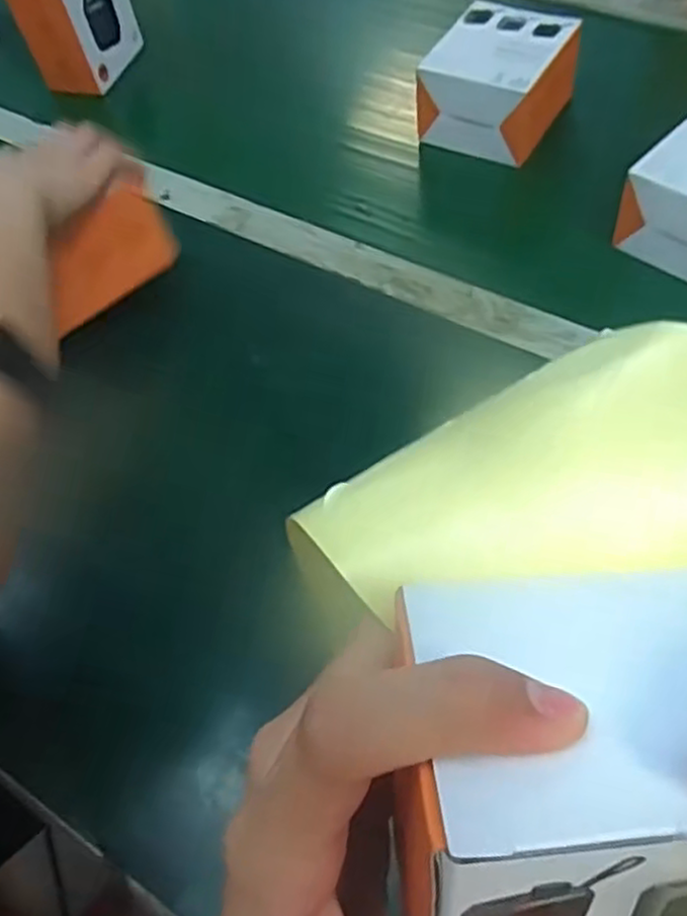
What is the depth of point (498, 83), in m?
0.595
